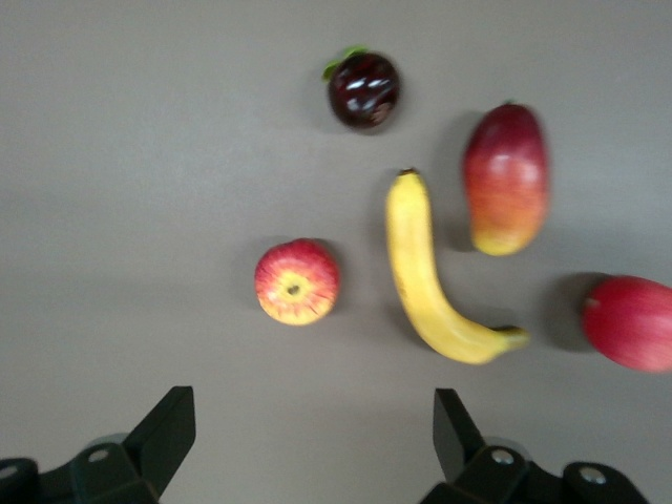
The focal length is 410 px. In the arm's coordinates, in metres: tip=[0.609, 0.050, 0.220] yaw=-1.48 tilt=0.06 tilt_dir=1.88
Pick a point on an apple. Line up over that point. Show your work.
Apple: pixel (297, 277)
Spot straight below the gripper: (342, 297)
Gap right in the image ≈ -0.032 m
Gap up in the image ≈ 0.029 m
Image right, in the arm's axes = (cos(yaw), sin(yaw)) = (cos(-1.48), sin(-1.48)) = (0.091, -0.996)
Image up, in the arm's axes = (-sin(yaw), cos(yaw)) = (0.996, 0.091)
Move = gap right × image right + gap up × image up = -0.032 × (0.091, -0.996) + 0.029 × (0.996, 0.091) = (0.026, 0.035) m
New position = tip + move = (0.609, 0.050) + (0.026, 0.035) = (0.635, 0.085) m
Distance to move = √(0.026² + 0.035²) = 0.044 m
Lined up to begin with (within 0.02 m)? 0.044 ≥ 0.02, so no
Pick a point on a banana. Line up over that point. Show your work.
Banana: pixel (456, 336)
Spot straight below the gripper: (342, 297)
Gap right in the image ≈ 0.101 m
Gap up in the image ≈ -0.029 m
Image right, in the arm's axes = (cos(yaw), sin(yaw)) = (cos(-1.48), sin(-1.48)) = (0.091, -0.996)
Image up, in the arm's axes = (-sin(yaw), cos(yaw)) = (0.996, 0.091)
Move = gap right × image right + gap up × image up = 0.101 × (0.091, -0.996) + (-0.029) × (0.996, 0.091) = (-0.020, -0.103) m
New position = tip + move = (0.609, 0.050) + (-0.020, -0.103) = (0.589, -0.053) m
Distance to move = √((-0.020)² + (-0.103)²) = 0.105 m
Lined up to begin with (within 0.02 m)? 0.105 ≥ 0.02, so no
